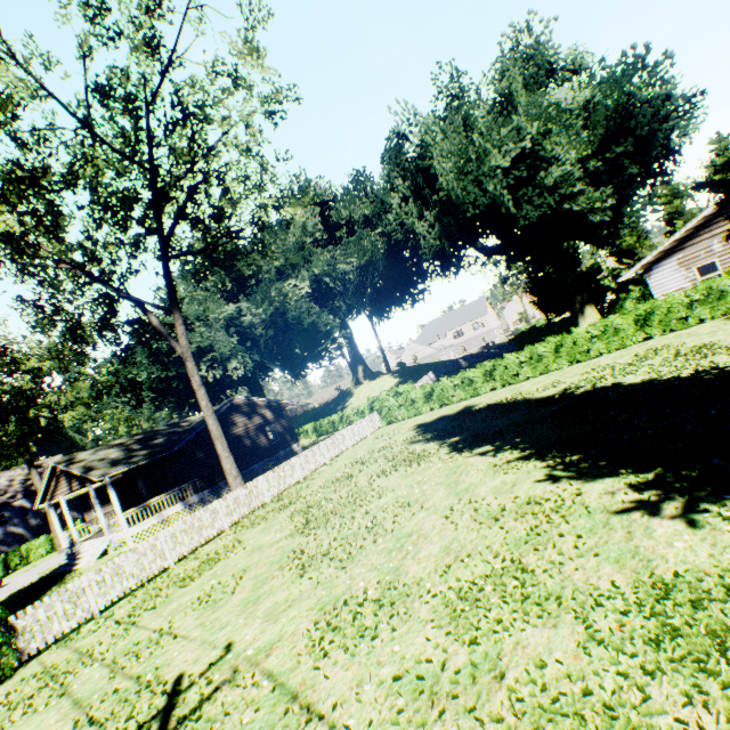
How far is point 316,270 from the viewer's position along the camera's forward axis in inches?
1598

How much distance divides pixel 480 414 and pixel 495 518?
11335 millimetres

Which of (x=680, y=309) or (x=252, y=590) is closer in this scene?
(x=252, y=590)

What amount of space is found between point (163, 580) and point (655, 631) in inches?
546

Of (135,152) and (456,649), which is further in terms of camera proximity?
(135,152)

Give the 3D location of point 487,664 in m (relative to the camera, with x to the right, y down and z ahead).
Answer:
(1.44, 3.52, 4.29)

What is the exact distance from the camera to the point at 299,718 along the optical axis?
182 inches

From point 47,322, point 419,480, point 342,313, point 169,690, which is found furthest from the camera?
point 342,313

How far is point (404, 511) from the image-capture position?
9.90 meters

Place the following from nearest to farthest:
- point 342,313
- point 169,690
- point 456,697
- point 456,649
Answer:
1. point 456,697
2. point 456,649
3. point 169,690
4. point 342,313

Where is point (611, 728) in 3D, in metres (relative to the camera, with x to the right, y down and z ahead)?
(2.15, 3.16, 3.17)

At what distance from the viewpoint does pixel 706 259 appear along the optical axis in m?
20.2

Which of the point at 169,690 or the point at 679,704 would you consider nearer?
the point at 679,704

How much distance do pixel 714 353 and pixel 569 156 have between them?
670 inches

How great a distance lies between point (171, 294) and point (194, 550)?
11.7 meters

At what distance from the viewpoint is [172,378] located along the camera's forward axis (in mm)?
37219

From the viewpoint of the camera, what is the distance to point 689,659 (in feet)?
11.3

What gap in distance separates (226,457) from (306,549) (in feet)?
33.1

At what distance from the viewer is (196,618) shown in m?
8.62

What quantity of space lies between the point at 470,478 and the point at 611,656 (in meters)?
6.61

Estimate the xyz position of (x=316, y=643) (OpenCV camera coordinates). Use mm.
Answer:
(-786, 4525, 5922)

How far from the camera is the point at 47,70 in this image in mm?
11930

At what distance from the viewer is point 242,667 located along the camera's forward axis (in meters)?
6.09
